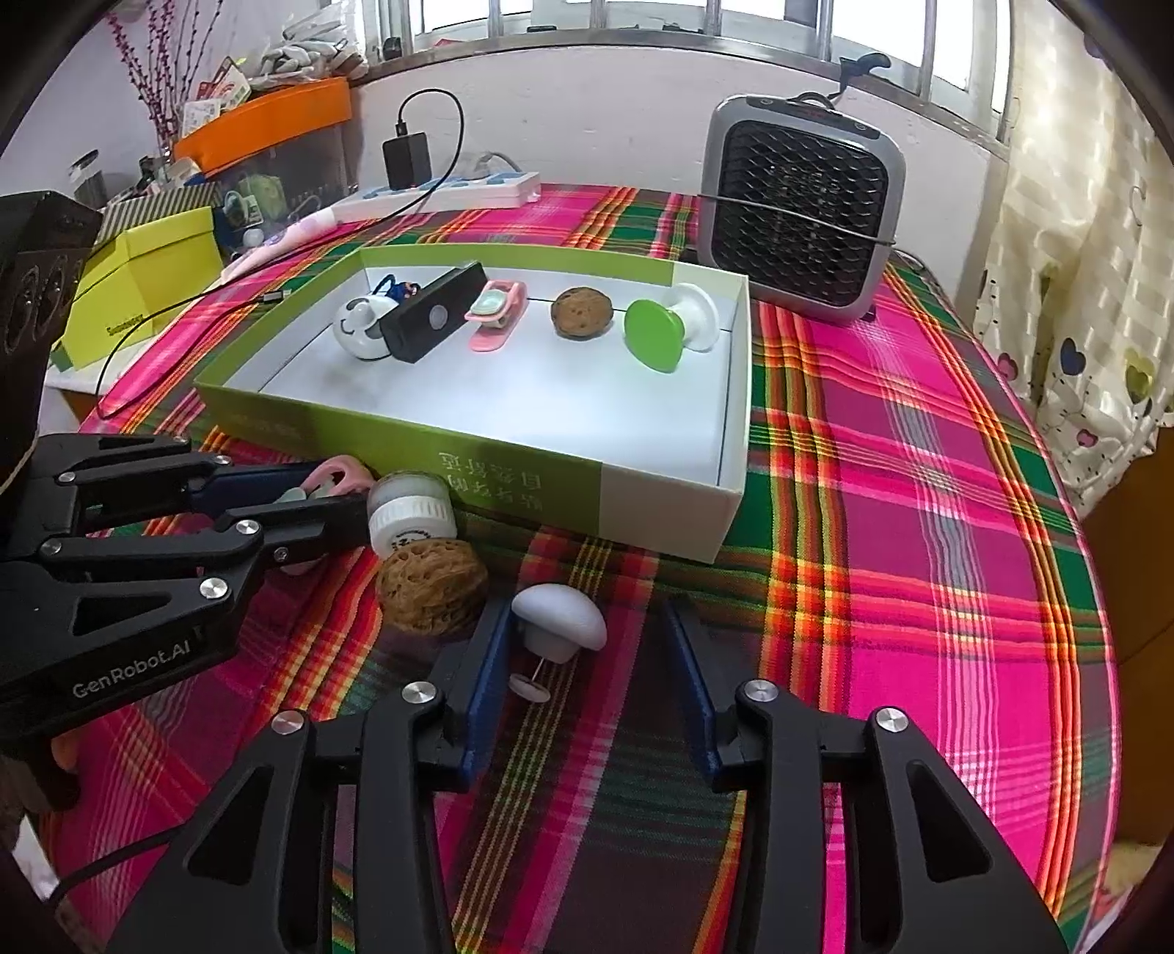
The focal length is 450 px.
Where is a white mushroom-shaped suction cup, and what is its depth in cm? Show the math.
Location: (560, 621)
Edges: (525, 642), (604, 645)
Apparent size = sqrt((604 - 525)^2 + (645 - 642)^2) = 79 px
Real size: about 2.0 cm
Distance from the camera = focal length * real size / apparent size = 450 * 2.0 / 79 = 11.4 cm
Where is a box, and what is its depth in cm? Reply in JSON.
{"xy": [548, 428], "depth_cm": 17.4}
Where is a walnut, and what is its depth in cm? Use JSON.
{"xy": [430, 584], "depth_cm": 10.7}
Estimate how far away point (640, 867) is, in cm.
8.2
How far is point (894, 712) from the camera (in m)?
0.063
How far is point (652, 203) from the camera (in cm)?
39.4
